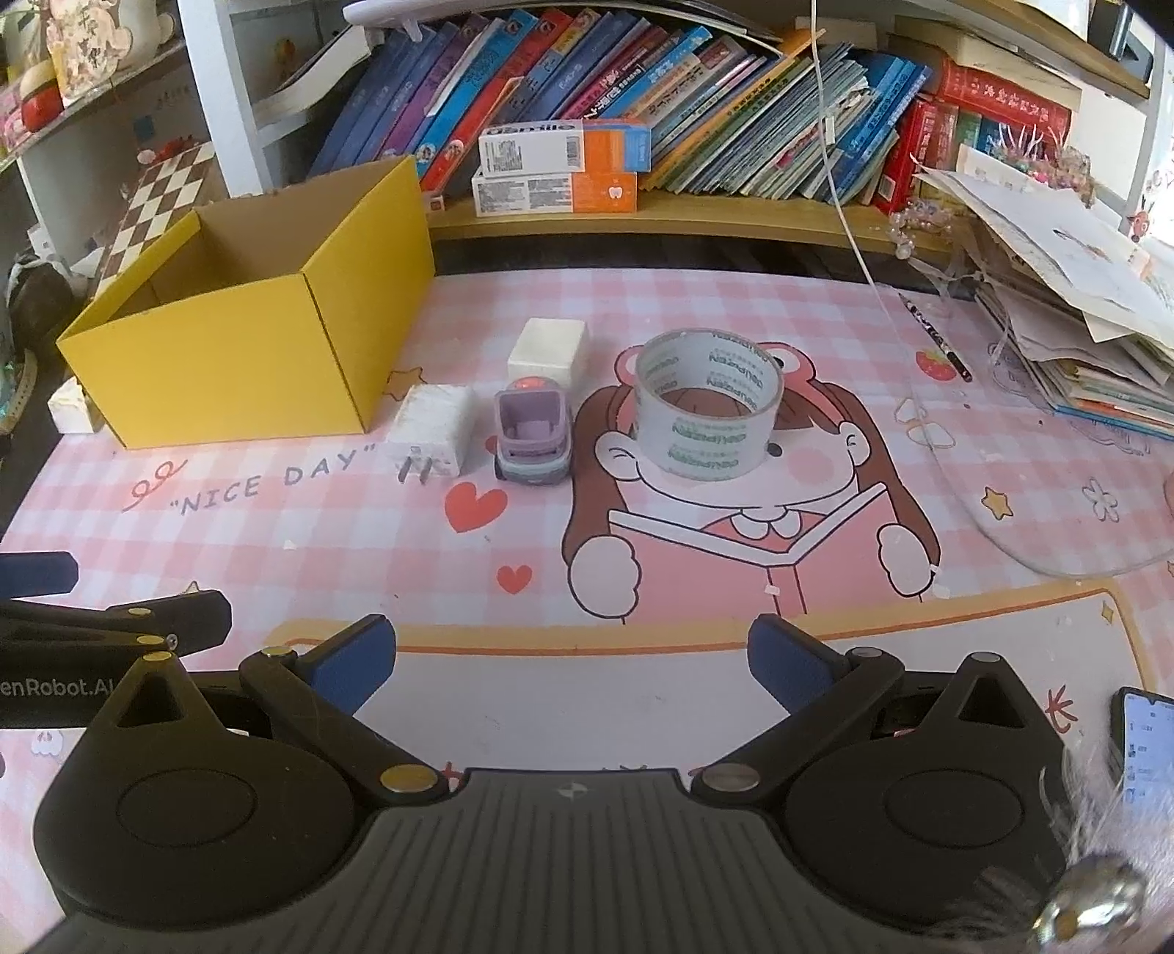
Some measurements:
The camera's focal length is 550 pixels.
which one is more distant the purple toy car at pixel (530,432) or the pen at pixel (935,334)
pen
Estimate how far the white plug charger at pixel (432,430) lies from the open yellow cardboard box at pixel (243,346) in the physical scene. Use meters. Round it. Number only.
0.13
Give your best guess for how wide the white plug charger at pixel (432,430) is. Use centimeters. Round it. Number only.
5
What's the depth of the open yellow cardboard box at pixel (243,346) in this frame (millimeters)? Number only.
268
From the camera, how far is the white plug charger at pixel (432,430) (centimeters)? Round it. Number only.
29
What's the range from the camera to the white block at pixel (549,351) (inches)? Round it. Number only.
13
